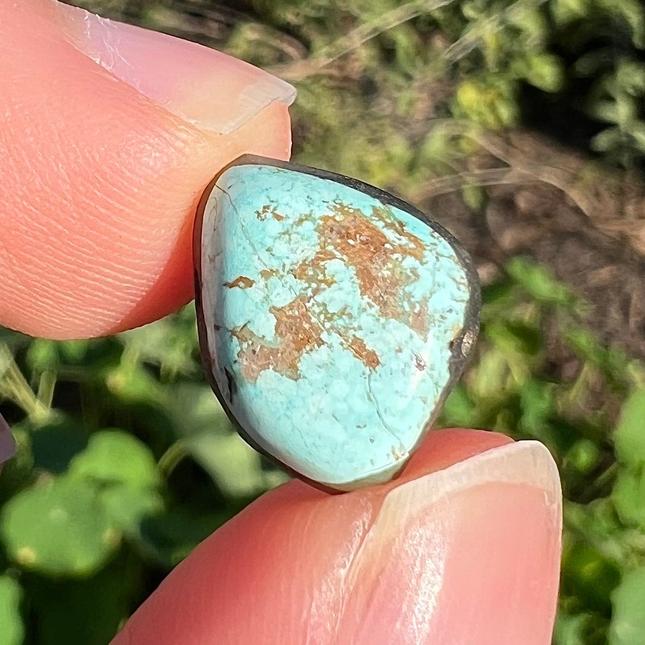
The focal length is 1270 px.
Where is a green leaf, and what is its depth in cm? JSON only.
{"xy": [116, 460], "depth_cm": 30.9}
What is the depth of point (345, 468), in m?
0.238
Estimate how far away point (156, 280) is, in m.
0.270
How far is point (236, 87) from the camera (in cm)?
26.0
